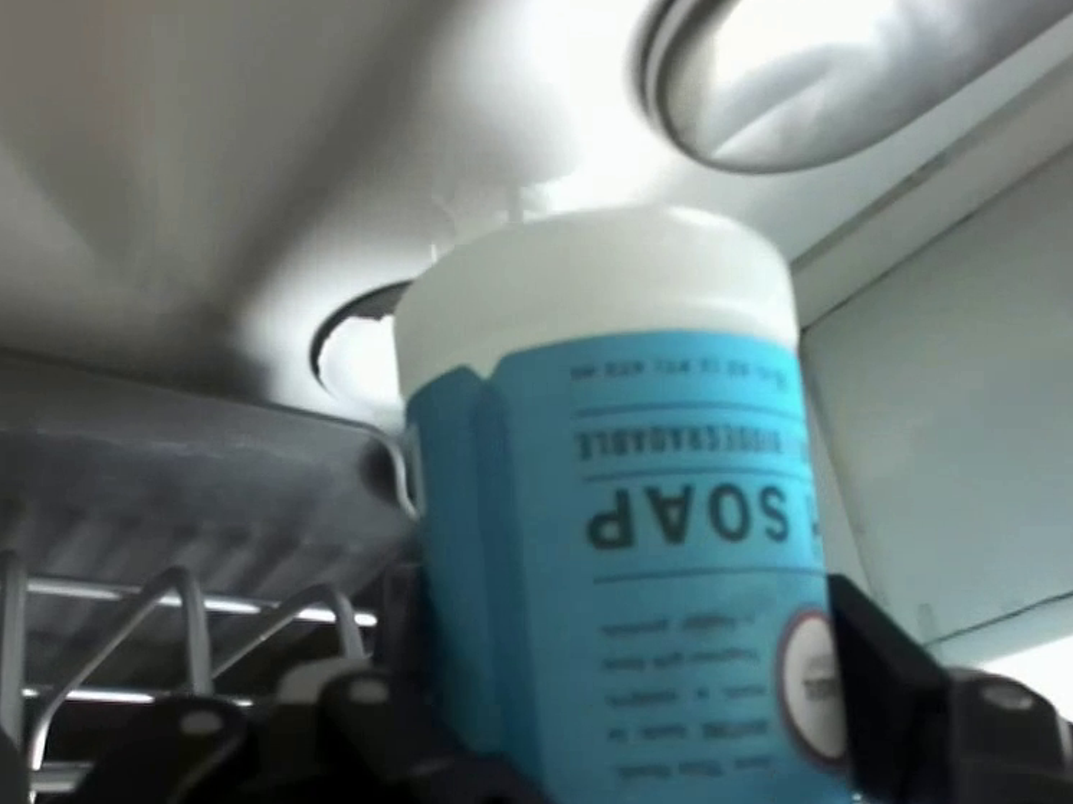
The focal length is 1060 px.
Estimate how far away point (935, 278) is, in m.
0.20
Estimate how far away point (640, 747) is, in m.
0.13
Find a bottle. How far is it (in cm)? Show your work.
Pixel: (597, 331)
Endpoints: (425, 567), (817, 524)
Apparent size = sqrt((817 - 425)**2 + (567 - 524)**2) = 394 px
Actual size ~ 5.3 cm
Depth = focal length * actual size / apparent size = 1060 * 5.3 / 394 = 14.3 cm
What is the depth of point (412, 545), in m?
0.26
